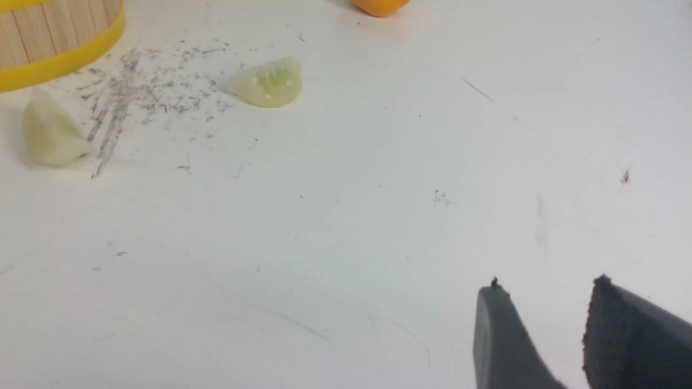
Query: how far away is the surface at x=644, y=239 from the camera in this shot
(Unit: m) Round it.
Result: about 0.31 metres
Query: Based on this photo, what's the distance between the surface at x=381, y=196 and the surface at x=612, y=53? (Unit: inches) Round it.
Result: about 14 inches
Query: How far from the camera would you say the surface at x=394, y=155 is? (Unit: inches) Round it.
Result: about 13 inches
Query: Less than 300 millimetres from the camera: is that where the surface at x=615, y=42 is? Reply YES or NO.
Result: NO
